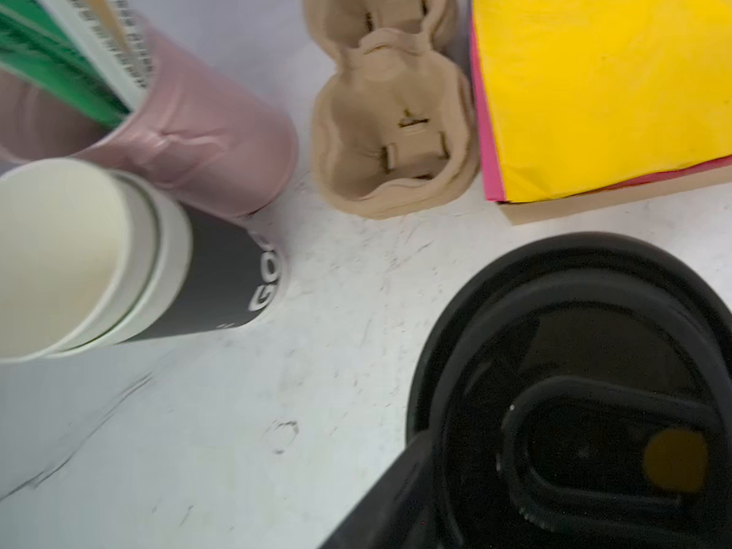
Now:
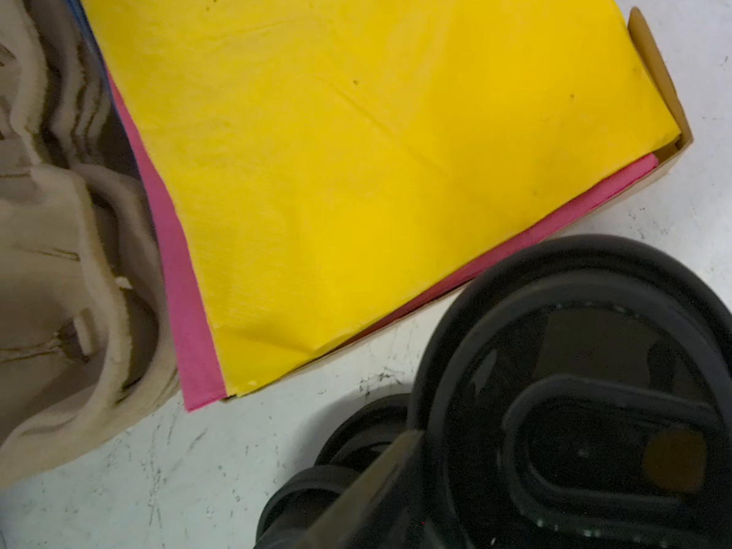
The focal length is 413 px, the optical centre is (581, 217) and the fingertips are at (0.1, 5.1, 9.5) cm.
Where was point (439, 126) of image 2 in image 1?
[644, 95]
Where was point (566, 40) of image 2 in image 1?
[730, 69]
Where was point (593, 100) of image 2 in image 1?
out of view
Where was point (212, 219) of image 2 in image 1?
[507, 108]
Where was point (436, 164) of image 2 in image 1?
[637, 115]
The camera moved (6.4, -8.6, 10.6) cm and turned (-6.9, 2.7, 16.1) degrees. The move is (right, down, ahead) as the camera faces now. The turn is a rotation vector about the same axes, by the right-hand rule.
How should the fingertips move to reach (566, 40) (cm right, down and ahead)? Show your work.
Same point in image 1: (730, 69)
Lens distortion: small
Corrected for the turn = (730, 69) rotated by (6.9, -2.7, -16.1) degrees = (661, -22)
Disparity in x = 661 - 566 = 95 px
Pixels from centre = 661 - 581 = 80 px
Depth = (focal length × move right - pixels from centre × move ahead) / disparity = (413 × 6.4 - 80 × 10.6) / 95 = (2643.2 - 848) / 95 = 1795.2 / 95 = 18.9 cm
Right of the camera ≈ -0.7 cm
Down from the camera ≈ -7.5 cm
Offset = (right, down, depth) - fingertips = (-0.7, -7.5, 18.9) - (0.1, 5.1, 9.5) = (-0.8, -12.6, 9.4) cm
Between the fingers? no
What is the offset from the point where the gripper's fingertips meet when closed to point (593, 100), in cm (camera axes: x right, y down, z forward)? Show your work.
Same point in image 1: out of view, so can't triangulate
Depth by eye ≈ 17.9 cm
Right of the camera ≈ 0.5 cm
Down from the camera ≈ -4.7 cm
Offset = (right, down, depth) - fingertips = (0.5, -4.7, 17.9) - (0.1, 5.1, 9.5) = (0.4, -9.8, 8.4) cm
Between the fingers? no
